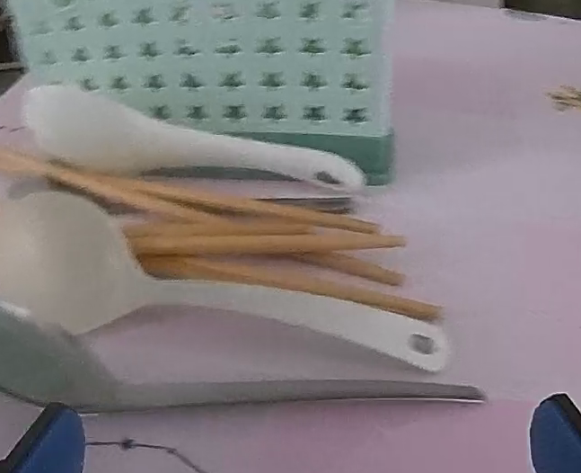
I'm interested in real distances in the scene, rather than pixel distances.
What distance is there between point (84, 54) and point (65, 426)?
200 mm

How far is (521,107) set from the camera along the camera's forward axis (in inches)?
12.74

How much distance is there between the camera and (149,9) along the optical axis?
222 mm

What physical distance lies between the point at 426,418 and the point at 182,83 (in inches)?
6.96

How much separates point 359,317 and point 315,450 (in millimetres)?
50

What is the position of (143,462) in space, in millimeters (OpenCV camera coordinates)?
(-45, 68, 153)

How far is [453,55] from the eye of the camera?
39.2 cm

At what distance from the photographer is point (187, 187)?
0.248 m

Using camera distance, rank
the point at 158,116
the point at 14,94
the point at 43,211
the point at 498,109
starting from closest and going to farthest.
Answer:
the point at 43,211 < the point at 158,116 < the point at 498,109 < the point at 14,94

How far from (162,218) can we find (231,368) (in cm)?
8.8

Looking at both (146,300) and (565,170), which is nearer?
(146,300)

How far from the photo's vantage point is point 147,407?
16.8 cm

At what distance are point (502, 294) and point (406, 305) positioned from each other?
0.130ft

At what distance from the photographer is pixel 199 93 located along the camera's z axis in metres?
0.246

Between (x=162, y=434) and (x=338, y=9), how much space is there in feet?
0.563

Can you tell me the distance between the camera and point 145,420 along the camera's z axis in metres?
0.165

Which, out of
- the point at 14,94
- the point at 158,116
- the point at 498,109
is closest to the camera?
the point at 158,116

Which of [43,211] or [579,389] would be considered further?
[43,211]

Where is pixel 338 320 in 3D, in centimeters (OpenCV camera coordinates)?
(1.6, 2.8, 18.3)

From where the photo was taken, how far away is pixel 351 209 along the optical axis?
0.243 meters

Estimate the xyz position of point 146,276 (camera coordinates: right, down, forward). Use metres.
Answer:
(-0.054, 0.015, 0.203)

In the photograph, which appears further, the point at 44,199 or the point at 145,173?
the point at 145,173

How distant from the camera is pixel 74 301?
0.195 meters
